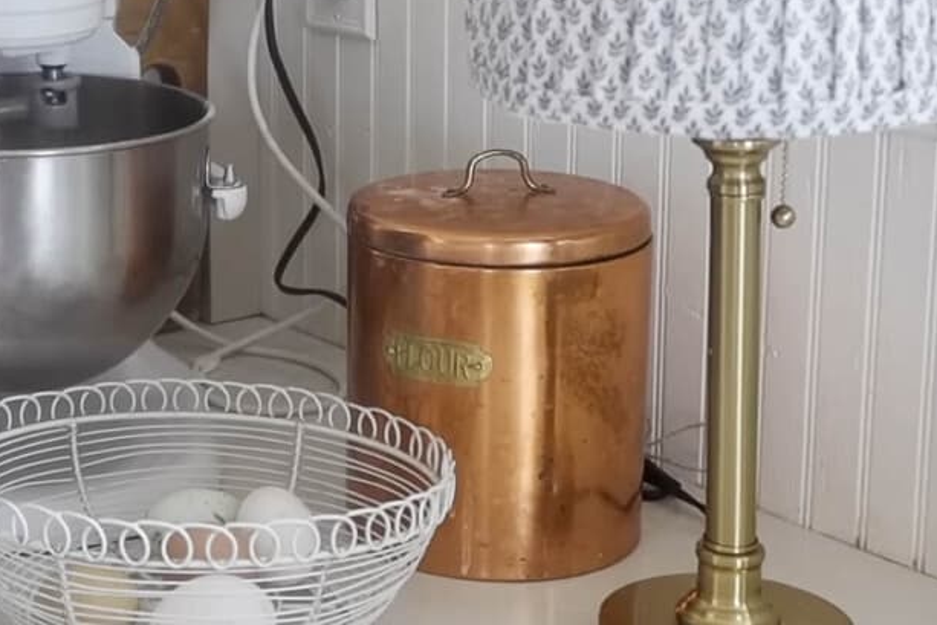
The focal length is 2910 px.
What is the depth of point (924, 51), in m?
1.275
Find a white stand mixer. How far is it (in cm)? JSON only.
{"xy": [5, 17], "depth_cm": 163.2}
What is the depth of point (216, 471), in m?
1.650
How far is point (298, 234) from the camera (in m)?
1.929
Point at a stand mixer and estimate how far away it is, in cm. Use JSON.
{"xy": [9, 161], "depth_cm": 157.0}
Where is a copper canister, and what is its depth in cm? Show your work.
Location: (511, 356)
Endpoints: (471, 162), (567, 575)
Apparent size = √((567 − 471)² + (575 − 162)²) = 424 px
True size ≈ 22.2 cm
Depth = focal length × true size ÷ apparent size = 2910 × 22.2 ÷ 424 = 152.4 cm
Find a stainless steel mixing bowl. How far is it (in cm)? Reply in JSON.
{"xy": [12, 228], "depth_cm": 157.9}
